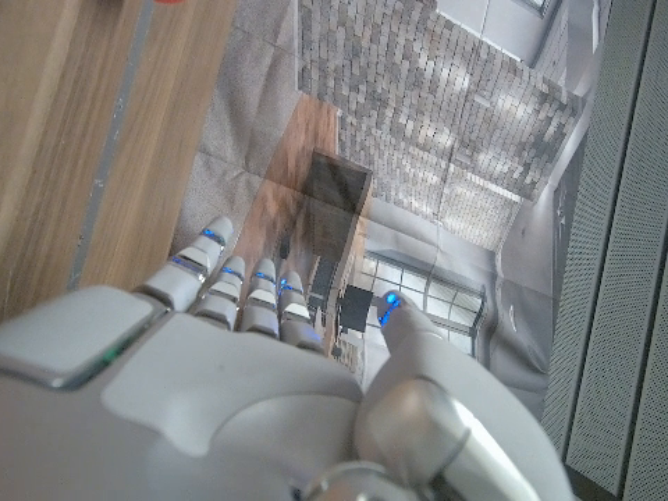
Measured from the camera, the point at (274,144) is 55.5 cm away.
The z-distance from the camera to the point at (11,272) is 17.6 cm.
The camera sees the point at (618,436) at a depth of 114.8 cm.
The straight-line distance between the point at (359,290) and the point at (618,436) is 124.7 cm.
